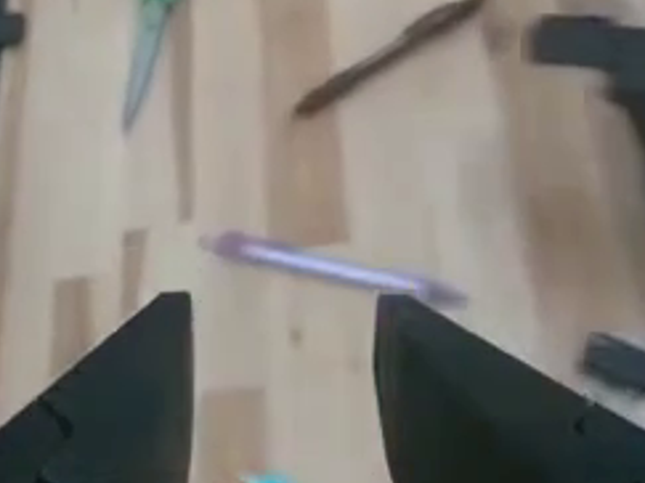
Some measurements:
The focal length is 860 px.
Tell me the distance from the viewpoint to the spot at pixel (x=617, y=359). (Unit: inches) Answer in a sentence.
Measured from the camera, the spot at pixel (x=617, y=359) is 16.8 in away.

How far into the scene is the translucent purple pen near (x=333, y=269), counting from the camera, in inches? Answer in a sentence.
Seen from the camera, the translucent purple pen near (x=333, y=269) lies at a depth of 18.6 in.

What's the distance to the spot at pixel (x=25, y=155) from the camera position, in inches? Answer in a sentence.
The spot at pixel (x=25, y=155) lies at roughly 21.2 in from the camera.

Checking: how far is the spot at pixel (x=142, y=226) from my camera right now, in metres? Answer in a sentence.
In camera coordinates, the spot at pixel (x=142, y=226) has a depth of 0.503 m.

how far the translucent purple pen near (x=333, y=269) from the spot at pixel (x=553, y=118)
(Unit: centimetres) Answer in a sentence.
Measured point to point, the translucent purple pen near (x=333, y=269) and the spot at pixel (x=553, y=118) are 14.6 cm apart.

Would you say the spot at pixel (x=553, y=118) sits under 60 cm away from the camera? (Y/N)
Y

